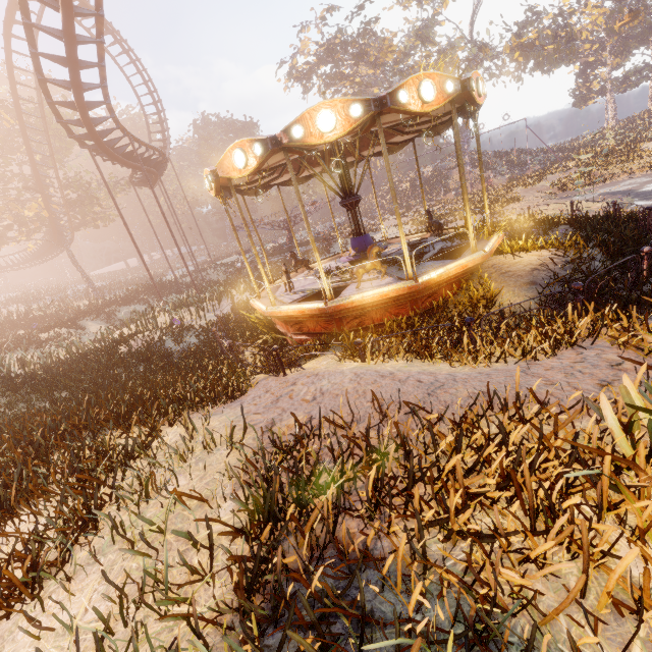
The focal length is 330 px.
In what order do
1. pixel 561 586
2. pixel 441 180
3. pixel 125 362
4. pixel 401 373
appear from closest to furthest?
pixel 561 586
pixel 401 373
pixel 125 362
pixel 441 180

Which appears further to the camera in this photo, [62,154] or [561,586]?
[62,154]

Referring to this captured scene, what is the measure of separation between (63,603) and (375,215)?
51153mm

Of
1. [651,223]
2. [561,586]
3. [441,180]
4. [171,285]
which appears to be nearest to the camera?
[561,586]

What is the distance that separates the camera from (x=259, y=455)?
11.6 ft

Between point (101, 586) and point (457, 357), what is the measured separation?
202 inches

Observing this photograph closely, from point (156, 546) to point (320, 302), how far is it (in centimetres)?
592

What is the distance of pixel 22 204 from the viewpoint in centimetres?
2795

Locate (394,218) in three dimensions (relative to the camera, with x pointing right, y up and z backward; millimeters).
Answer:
(8246, 12889, -39094)

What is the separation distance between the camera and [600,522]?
2.12 meters

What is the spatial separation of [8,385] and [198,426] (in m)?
11.0

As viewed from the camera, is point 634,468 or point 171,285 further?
point 171,285

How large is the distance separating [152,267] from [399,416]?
70773 mm

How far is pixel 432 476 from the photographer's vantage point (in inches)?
92.3

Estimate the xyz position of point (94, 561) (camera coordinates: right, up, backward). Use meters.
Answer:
(-1.98, -2.02, -2.79)

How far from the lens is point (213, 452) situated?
3.94m

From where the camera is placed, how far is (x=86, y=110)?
13453mm

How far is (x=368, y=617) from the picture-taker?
1.79 metres

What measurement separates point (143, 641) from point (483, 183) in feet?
34.2

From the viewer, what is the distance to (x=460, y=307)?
7316mm

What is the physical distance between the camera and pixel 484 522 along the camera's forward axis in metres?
2.08

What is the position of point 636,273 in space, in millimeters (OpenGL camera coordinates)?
(6338, 1072, -6660)

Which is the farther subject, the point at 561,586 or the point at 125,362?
the point at 125,362
